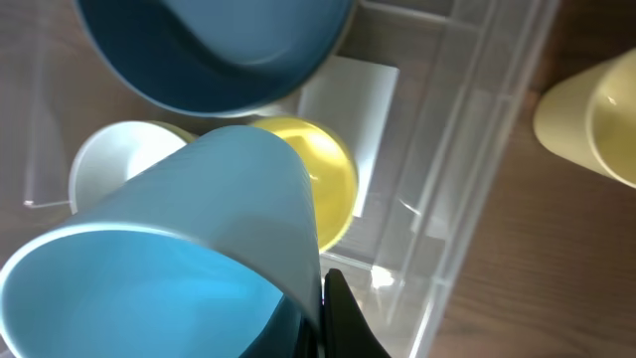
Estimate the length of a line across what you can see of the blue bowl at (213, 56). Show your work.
Actual size ≈ 13.6 cm
Edge pixels: (104, 58), (325, 58)
Apparent size = 325 - 104 = 221 px
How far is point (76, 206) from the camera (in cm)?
25.0
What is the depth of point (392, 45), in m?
0.25
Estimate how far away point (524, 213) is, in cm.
25.5
